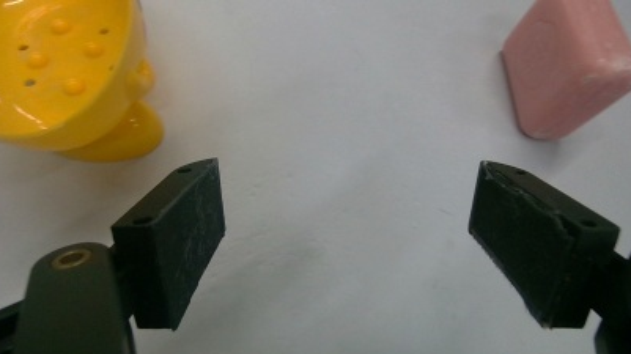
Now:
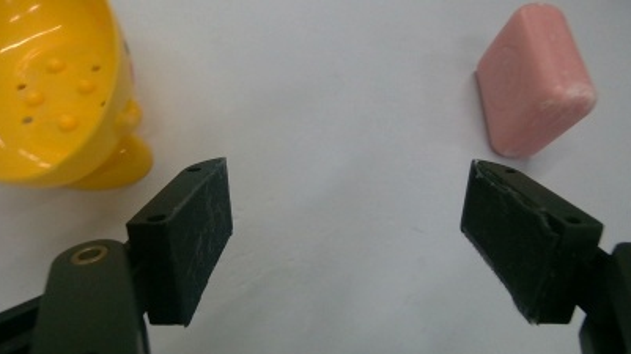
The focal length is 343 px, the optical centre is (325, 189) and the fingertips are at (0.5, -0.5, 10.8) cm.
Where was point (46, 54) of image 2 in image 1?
[51, 14]
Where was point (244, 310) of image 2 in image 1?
[252, 294]
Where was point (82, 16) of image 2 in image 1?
out of view
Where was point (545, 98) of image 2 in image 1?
[585, 72]
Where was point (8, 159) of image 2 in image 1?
[7, 117]
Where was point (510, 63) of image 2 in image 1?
[543, 38]
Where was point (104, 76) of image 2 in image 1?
[113, 39]
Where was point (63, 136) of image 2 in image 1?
[68, 99]
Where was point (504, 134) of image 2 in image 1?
[534, 114]
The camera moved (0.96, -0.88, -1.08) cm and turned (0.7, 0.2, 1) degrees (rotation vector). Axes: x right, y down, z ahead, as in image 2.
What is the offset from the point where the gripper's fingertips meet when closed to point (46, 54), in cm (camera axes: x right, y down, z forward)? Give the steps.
Same point in image 1: (51, 14)
Lens distortion: small
Without the rotation = (51, 14) rotated by (-0.7, -0.2, -1) degrees = (48, 24)
Disparity in y = 24 − 54 = -30 px
Pixels from centre = 24 − 189 = -165 px
Depth = (focal length × move down − pixels from centre × move ahead) ÷ disparity = (343 × (-0.88) − (-165) × (-1.08)) ÷ (-30) = (-301.84 − 178.2) ÷ (-30) = -480.04 ÷ (-30) = 16.0 cm
Right of the camera ≈ -13.2 cm
Down from the camera ≈ -6.4 cm
Offset = (right, down, depth) − fingertips = (-13.2, -6.4, 16.0) − (0.5, -0.5, 10.8) = (-13.7, -5.9, 5.2) cm
Would the fingertips close on that exact spot? no
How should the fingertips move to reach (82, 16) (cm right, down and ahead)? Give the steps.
Same point in image 1: out of view, so can't triangulate
Estimated depth ≈ 16.6 cm
Right of the camera ≈ -11.9 cm
Down from the camera ≈ -8.5 cm
Offset = (right, down, depth) − fingertips = (-11.9, -8.5, 16.6) − (0.5, -0.5, 10.8) = (-12.4, -8.0, 5.8) cm
Would the fingertips close on that exact spot? no
